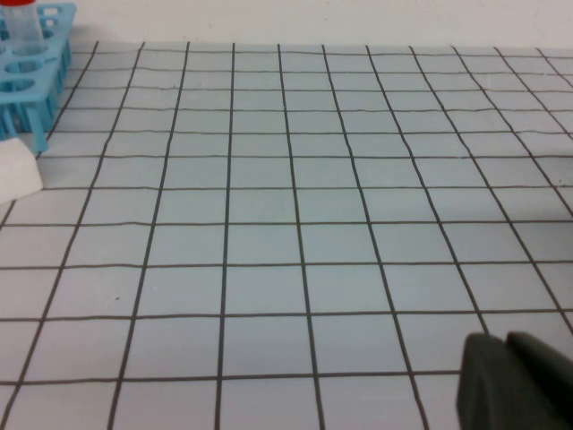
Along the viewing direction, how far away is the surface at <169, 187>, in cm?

Maybe 36.7cm.

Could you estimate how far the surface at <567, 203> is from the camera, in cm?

37.9cm from the camera.

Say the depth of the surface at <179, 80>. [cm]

Somewhere near 48.5cm.

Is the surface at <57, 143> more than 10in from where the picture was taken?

yep

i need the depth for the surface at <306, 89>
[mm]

The depth is 487mm.

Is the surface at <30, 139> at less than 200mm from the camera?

nope

